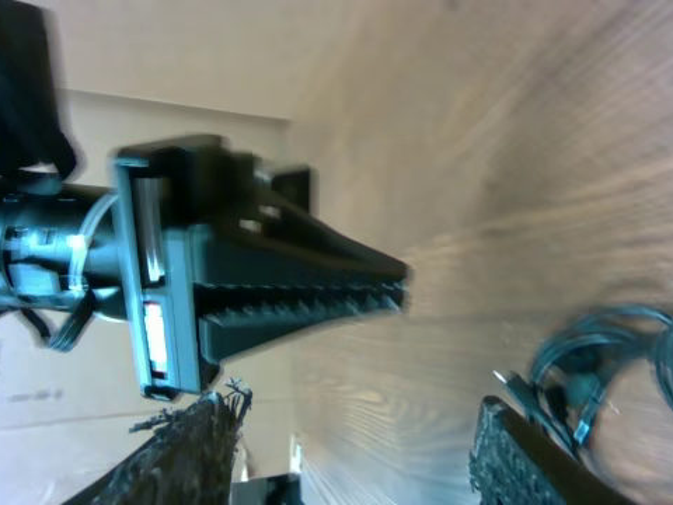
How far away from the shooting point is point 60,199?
183 millimetres

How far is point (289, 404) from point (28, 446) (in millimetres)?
463

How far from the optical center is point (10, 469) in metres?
0.80

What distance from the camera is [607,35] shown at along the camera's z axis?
10.03 inches

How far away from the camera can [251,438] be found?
0.94m

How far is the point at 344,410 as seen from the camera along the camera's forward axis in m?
0.68

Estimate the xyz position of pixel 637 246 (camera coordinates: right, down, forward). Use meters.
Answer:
(0.165, -0.003, 0.240)

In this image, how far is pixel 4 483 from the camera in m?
0.79

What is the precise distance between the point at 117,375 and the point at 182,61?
0.58m

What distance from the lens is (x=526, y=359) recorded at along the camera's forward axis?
12.59 inches

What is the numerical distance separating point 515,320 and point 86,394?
810 mm

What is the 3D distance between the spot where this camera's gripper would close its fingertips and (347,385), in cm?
59.7

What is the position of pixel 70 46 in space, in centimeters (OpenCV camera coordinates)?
(-43.3, -33.5, 75.8)

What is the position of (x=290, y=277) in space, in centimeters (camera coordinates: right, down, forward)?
(-1.6, 0.9, 16.4)

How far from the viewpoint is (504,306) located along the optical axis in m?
0.34

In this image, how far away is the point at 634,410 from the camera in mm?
242

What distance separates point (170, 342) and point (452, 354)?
0.973 feet

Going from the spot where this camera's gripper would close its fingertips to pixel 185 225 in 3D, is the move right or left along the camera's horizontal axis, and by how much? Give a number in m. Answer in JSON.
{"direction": "left", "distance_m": 0.058}

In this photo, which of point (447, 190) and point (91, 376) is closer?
point (447, 190)

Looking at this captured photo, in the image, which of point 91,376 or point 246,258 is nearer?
point 246,258

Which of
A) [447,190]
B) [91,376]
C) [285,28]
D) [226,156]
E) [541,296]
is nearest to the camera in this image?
[226,156]

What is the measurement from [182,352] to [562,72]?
11.08 inches

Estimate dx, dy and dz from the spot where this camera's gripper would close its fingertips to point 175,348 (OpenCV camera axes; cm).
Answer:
(-6.4, 0.1, 7.7)

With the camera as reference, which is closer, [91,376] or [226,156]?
[226,156]

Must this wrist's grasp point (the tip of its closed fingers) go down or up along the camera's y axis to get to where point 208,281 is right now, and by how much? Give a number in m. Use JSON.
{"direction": "up", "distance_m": 0.024}

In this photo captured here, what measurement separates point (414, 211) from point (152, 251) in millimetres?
349

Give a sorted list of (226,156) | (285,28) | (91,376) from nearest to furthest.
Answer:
1. (226,156)
2. (285,28)
3. (91,376)
